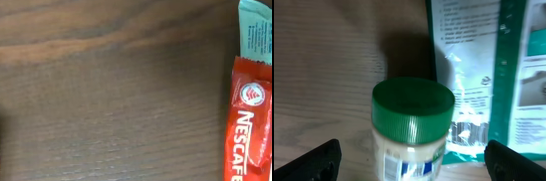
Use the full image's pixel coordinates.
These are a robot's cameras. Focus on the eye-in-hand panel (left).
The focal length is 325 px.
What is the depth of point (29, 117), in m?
0.25
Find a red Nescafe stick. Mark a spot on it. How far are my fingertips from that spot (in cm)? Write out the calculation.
Where the fingertips would meet: pixel (140, 177), depth ≈ 9.5 cm
Red Nescafe stick: pixel (249, 150), depth ≈ 19.8 cm
Forward = object depth - fingertip depth = 19.8 - 9.5 = 10.3 cm
Right of the fingertips ≈ 6.7 cm
Down from the fingertips ≈ 2.2 cm
Straight-line distance = √(forward² + right² + down²) = √(10.3² + 6.7² + 2.2²) = 12.5 cm
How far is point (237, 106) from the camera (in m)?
0.20
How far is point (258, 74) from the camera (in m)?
0.20
